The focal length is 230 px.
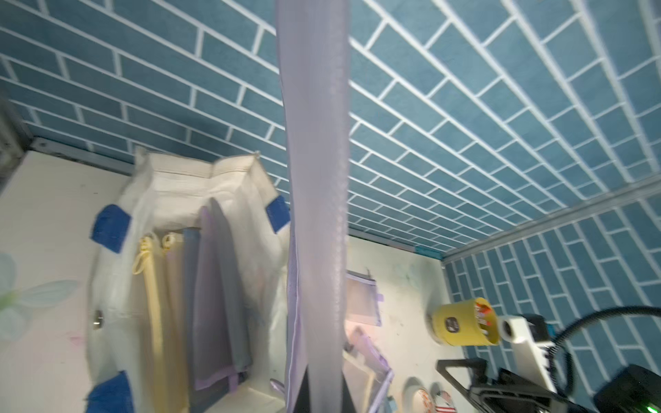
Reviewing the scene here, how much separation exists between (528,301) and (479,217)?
0.279m

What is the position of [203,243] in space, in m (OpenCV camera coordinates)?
(-0.184, 0.039, 0.350)

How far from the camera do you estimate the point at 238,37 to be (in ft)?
0.976

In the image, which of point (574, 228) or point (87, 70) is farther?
point (574, 228)

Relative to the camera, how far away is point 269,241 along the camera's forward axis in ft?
1.066

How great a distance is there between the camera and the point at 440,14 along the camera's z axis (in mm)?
276

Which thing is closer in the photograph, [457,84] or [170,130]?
[457,84]

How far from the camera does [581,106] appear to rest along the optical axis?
1.262ft

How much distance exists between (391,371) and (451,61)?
597mm

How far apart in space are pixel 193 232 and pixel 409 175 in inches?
17.63

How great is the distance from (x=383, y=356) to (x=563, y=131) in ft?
1.909

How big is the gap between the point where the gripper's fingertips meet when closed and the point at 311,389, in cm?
3.1

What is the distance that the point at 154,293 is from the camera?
29.6 cm

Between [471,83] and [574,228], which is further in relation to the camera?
[574,228]

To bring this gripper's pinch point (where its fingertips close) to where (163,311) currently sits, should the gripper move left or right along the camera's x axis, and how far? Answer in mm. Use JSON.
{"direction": "left", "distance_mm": 210}

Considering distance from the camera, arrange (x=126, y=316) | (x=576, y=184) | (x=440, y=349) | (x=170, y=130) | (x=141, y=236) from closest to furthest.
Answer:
(x=126, y=316) < (x=141, y=236) < (x=170, y=130) < (x=576, y=184) < (x=440, y=349)

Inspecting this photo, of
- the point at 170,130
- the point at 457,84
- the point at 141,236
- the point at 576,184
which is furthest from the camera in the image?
the point at 576,184

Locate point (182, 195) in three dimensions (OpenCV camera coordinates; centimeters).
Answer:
(-20.2, -2.8, 32.8)

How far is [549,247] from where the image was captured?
68.3 cm

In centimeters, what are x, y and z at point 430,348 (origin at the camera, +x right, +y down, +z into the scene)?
(31.9, 37.3, 69.6)

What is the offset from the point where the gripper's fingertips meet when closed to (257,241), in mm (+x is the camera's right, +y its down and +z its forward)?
(-100, -16, 247)

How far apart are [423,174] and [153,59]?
1.704 ft

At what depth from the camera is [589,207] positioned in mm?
629

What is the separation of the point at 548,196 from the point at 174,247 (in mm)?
878

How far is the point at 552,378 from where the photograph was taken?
285mm

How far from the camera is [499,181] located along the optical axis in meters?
0.554

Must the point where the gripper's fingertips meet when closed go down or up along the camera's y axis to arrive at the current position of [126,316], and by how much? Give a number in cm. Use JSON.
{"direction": "down", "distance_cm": 5.7}
